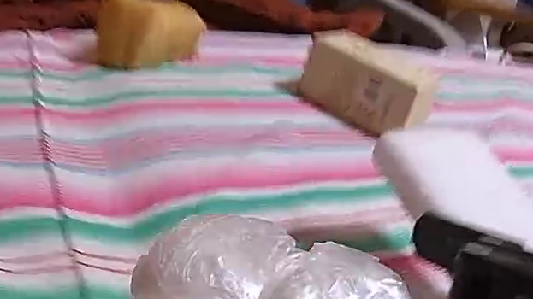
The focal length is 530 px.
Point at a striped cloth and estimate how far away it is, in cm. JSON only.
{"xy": [14, 174], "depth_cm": 24.7}
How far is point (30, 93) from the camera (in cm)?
32.4
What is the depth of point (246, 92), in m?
0.392
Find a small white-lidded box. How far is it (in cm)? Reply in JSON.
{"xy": [360, 82], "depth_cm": 38.4}
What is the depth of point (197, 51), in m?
0.442
